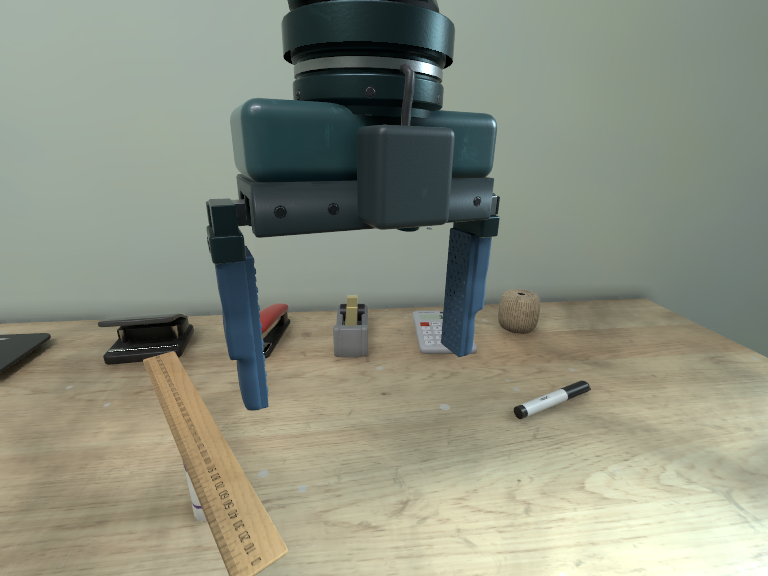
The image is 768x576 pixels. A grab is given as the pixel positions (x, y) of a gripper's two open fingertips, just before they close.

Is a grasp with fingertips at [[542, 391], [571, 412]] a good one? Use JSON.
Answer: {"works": true}

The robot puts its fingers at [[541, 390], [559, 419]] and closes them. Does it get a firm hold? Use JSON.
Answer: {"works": true}

